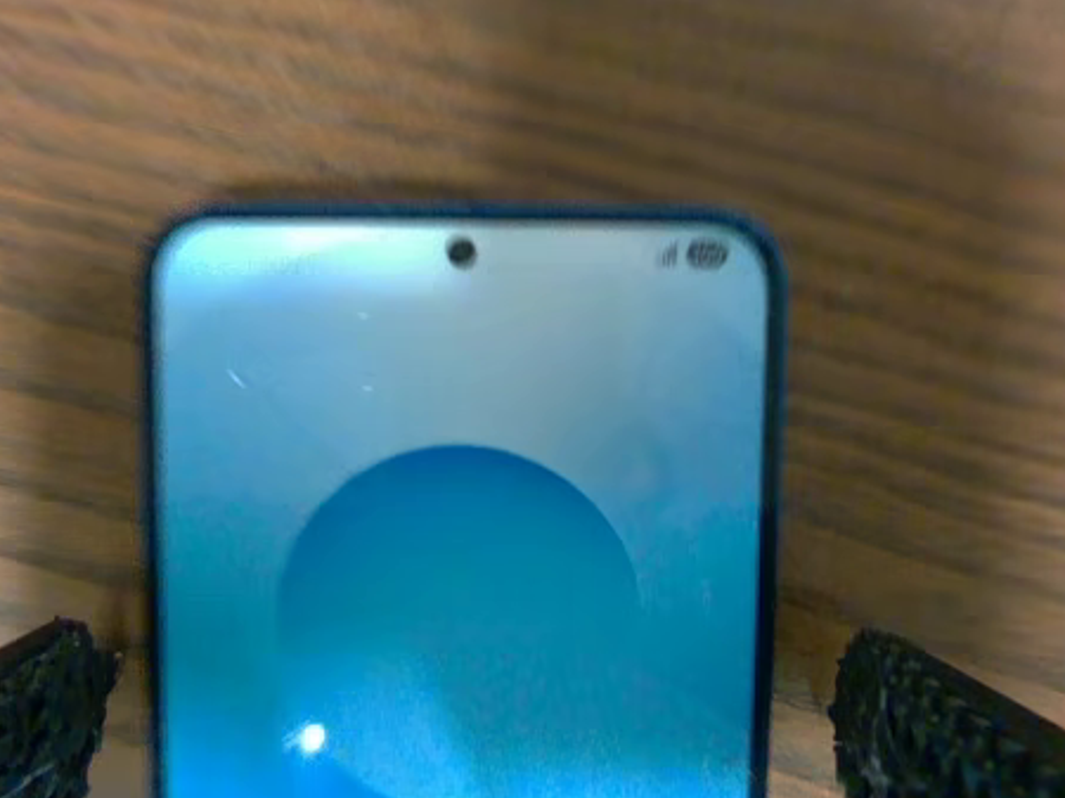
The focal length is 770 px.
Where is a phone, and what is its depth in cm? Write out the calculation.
Pixel: (467, 382)
Opposite edges: (150, 513), (775, 513)
Size in the image = 775 − 150 = 625 px
Real size ≈ 7.5 cm
Depth = focal length × real size ÷ size in the image = 770 × 7.5 ÷ 625 = 9.2 cm
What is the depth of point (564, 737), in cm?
9.1
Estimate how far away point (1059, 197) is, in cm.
9.9
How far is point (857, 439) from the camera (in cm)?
10.0
